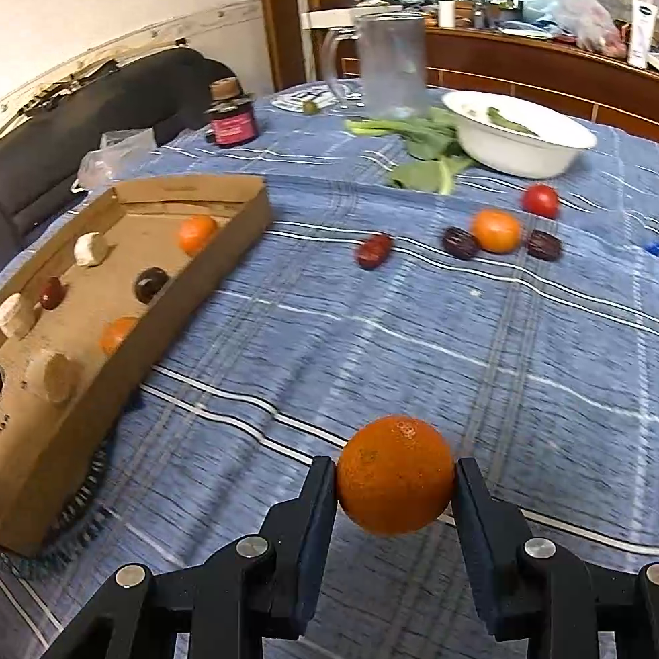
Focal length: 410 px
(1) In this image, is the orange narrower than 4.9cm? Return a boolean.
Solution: true
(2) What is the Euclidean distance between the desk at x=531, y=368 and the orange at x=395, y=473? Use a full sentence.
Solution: The 3D distance between the desk and the orange comes to 13.2cm.
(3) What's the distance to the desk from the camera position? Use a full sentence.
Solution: In this image, the depth of the desk is roughly 21.2cm.
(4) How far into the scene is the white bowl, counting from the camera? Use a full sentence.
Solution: The camera sees the white bowl at a depth of 31.5cm.
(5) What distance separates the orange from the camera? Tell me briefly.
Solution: The camera depth at the orange is 10.6cm.
